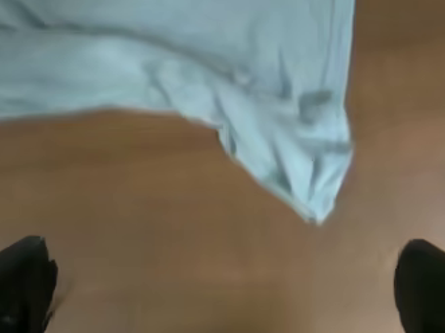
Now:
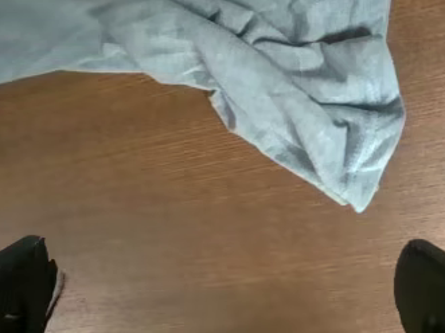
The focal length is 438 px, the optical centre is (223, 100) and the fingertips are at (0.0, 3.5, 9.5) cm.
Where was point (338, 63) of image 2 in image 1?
[310, 114]
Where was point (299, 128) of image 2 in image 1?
[281, 156]
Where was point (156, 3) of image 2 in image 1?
[190, 64]
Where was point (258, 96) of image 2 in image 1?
[255, 131]
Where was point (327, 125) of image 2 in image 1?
[301, 155]
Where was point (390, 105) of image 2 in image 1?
[343, 145]
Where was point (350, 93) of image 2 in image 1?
[317, 134]
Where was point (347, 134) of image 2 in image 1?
[314, 163]
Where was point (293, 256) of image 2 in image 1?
[266, 257]
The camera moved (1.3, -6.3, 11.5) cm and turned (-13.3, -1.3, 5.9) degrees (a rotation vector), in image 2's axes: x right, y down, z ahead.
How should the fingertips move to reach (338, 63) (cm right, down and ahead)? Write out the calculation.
In image 1: (310, 114)
Lens distortion: small
Without the rotation = (310, 114) rotated by (13.3, 1.3, -5.9) degrees = (318, 1)
Parallax in y = 1 − 63 = -62 px
Pixels from centre = 1 − 100 = -99 px
Depth = (focal length × move down − pixels from centre × move ahead) ÷ parallax = (438 × (-6.3) − (-99) × 11.5) ÷ (-62) = (-2759.4 − (-1138.5)) ÷ (-62) = -1620.9 ÷ (-62) = 26.1 cm
Right of the camera = (x − centre x) × depth ÷ focal length = (338 − 223) × 26.1 ÷ 438 = 6.9 cm
Down from the camera = (y − centre y) × depth ÷ focal length = (63 − 100) × 26.1 ÷ 438 = -2.2 cm
Offset = (right, down, depth) − fingertips = (6.9, -2.2, 26.1) − (0.0, 3.5, 9.5) = (6.9, -5.7, 16.6) cm
Between the fingers? no
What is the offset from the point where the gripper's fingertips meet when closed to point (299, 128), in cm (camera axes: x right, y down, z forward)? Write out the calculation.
In image 1: (281, 156)
Lens distortion: small
Without the rotation = (281, 156) rotated by (13.3, 1.3, -5.9) degrees = (291, 47)
Parallax in y = 47 − 128 = -81 px
Pixels from centre = 47 − 100 = -53 px
Depth = (focal length × move down − pixels from centre × move ahead) ÷ parallax = (438 × (-6.3) − (-53) × 11.5) ÷ (-81) = (-2759.4 − (-609.5)) ÷ (-81) = -2149.9 ÷ (-81) = 26.5 cm
Right of the camera = (x − centre x) × depth ÷ focal length = (299 − 223) × 26.5 ÷ 438 = 4.6 cm
Down from the camera = (y − centre y) × depth ÷ focal length = (128 − 100) × 26.5 ÷ 438 = 1.7 cm
Offset = (right, down, depth) − fingertips = (4.6, 1.7, 26.5) − (0.0, 3.5, 9.5) = (4.6, -1.8, 17.0) cm
Between the fingers? no
